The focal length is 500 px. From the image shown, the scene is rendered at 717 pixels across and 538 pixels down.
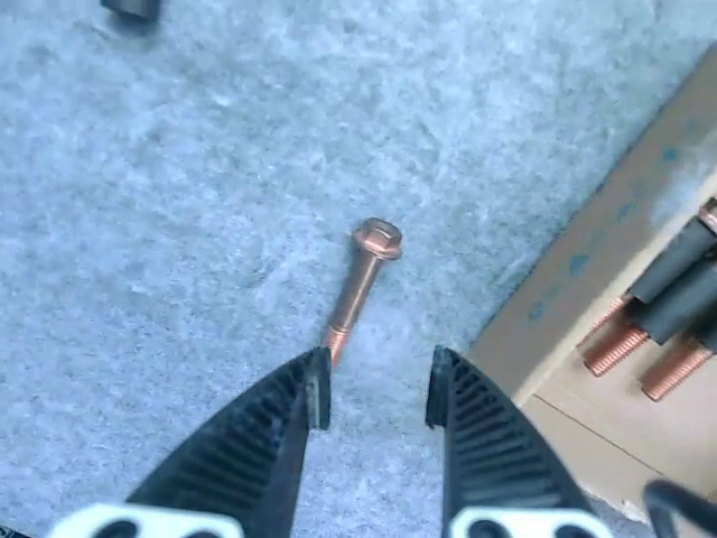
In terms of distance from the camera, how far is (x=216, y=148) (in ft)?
0.627

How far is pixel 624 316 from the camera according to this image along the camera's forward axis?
8.27 inches

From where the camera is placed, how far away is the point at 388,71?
182 mm

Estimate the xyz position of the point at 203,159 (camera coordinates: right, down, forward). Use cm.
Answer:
(-6.4, -4.2, 19.3)

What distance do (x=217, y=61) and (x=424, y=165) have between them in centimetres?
8.3

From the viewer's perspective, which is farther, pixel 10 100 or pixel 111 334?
pixel 111 334

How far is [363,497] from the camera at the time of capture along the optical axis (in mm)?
247

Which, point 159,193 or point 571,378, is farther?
point 571,378

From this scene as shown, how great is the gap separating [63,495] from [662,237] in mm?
284

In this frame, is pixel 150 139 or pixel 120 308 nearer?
pixel 150 139

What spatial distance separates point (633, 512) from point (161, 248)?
20.9cm

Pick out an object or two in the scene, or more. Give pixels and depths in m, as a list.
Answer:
- copper bolt [361, 281]: 0.199 m
- box wall [583, 263]: 0.174 m

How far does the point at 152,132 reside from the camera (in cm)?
18.9

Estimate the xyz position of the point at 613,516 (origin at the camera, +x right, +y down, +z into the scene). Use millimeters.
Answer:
(119, 122, 250)

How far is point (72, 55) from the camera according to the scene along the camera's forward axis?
7.10 inches

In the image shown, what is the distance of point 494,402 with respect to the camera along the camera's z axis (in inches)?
4.19

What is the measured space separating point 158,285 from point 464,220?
0.128m

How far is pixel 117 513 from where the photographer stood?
0.070m
